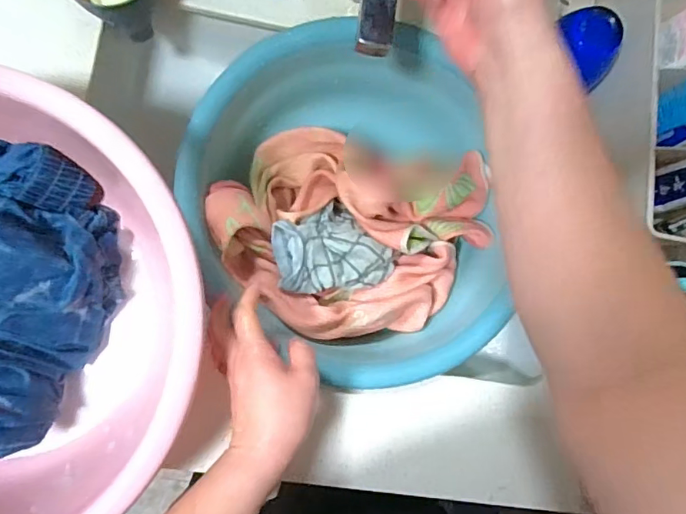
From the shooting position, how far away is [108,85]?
1.647ft

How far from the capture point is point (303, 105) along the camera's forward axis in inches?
23.19

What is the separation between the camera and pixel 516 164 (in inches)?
11.71

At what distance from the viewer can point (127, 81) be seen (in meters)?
0.529

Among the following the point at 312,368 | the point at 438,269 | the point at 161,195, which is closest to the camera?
the point at 161,195

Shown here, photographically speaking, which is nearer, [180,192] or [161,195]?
[161,195]

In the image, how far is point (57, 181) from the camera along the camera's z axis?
0.428m

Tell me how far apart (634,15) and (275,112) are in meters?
0.371

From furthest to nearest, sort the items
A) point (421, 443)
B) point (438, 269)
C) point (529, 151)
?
point (438, 269), point (421, 443), point (529, 151)

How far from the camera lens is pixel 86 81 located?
0.482 m

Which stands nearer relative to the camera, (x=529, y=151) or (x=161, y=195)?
(x=529, y=151)

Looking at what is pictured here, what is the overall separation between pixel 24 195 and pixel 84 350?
0.145m

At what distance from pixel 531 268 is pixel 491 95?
4.32 inches

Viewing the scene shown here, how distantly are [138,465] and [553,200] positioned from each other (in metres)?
0.331

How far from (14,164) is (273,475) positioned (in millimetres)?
334

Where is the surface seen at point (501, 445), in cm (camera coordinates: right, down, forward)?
(16.5, 19.6, 51.1)

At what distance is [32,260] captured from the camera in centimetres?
40.1

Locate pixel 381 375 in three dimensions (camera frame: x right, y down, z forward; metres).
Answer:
(0.039, 0.117, 0.488)

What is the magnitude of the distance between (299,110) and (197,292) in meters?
0.310

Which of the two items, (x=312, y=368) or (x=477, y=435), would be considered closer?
(x=312, y=368)

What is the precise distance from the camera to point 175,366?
360 millimetres

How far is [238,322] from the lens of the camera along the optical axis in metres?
0.407

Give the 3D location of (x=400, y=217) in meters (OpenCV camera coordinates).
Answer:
(0.063, -0.044, 0.544)
